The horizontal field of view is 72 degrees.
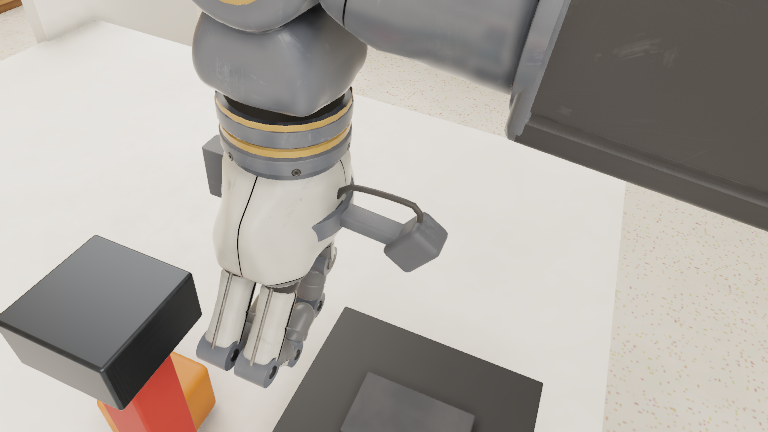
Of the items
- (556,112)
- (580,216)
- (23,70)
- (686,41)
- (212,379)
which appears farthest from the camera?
(23,70)

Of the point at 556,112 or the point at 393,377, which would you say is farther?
the point at 393,377

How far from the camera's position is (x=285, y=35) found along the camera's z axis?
0.18 metres

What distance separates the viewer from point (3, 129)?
813 millimetres

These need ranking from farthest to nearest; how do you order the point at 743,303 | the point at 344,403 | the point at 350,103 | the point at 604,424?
1. the point at 743,303
2. the point at 604,424
3. the point at 344,403
4. the point at 350,103

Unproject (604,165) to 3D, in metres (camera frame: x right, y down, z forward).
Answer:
(0.062, -0.014, 0.149)

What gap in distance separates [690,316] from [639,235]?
36.0cm

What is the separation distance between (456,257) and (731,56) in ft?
1.92

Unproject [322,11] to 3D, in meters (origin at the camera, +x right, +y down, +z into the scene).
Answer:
(-0.023, -0.076, 0.196)

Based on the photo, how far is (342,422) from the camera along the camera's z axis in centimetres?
43.7

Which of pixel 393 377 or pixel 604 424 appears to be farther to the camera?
pixel 604 424

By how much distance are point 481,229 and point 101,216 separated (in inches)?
20.19

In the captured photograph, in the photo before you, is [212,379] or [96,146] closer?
[212,379]

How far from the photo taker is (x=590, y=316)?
0.65m

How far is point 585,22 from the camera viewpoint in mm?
129

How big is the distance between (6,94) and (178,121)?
0.30 metres

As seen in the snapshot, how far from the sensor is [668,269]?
1815mm

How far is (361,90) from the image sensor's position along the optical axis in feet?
8.25

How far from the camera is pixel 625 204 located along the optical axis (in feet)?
6.74

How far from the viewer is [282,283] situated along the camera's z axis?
250mm

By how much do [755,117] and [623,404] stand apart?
4.962 feet

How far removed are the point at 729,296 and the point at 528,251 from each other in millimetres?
1417

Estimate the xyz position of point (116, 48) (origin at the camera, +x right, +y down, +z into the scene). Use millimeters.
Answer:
(-521, -326, 1027)
